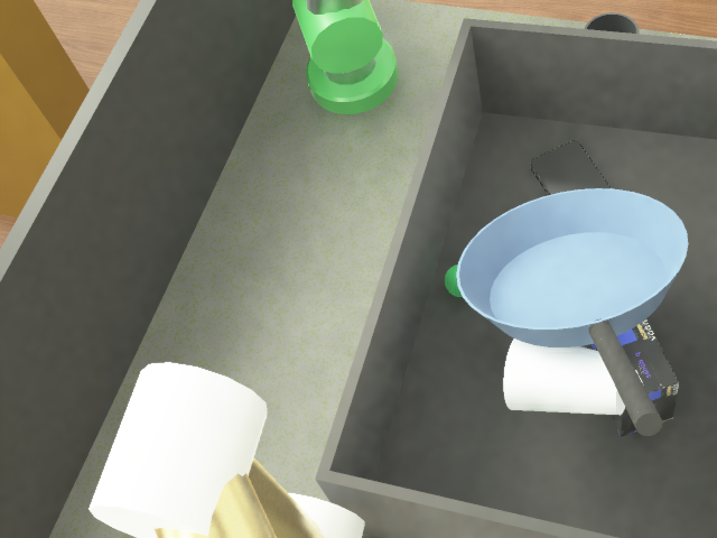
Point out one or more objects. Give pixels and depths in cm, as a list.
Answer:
- cup (559, 380): 105.3 cm
- pan (578, 276): 113.5 cm

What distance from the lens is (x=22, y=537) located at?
1.18m

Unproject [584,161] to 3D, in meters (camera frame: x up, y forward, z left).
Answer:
(0.136, 1.344, -0.287)

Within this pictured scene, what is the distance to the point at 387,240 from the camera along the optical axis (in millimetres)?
1354

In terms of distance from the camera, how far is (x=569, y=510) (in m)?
1.13

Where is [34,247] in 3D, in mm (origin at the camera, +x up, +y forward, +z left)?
(23, 1099, 337)

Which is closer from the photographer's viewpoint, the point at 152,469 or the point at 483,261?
the point at 152,469

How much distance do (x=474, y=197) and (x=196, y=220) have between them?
14.67 inches

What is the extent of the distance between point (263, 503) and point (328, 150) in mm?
708

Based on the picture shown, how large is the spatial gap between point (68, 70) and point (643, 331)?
1.51 metres

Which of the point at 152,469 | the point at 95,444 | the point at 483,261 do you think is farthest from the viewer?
the point at 95,444

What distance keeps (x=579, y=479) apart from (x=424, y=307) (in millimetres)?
279

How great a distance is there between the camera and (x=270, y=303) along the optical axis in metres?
1.34

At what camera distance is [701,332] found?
3.961 ft

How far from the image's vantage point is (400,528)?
3.601 feet

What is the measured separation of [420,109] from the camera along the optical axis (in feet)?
4.76

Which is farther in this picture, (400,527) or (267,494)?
(400,527)

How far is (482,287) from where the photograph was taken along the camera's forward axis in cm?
115.1
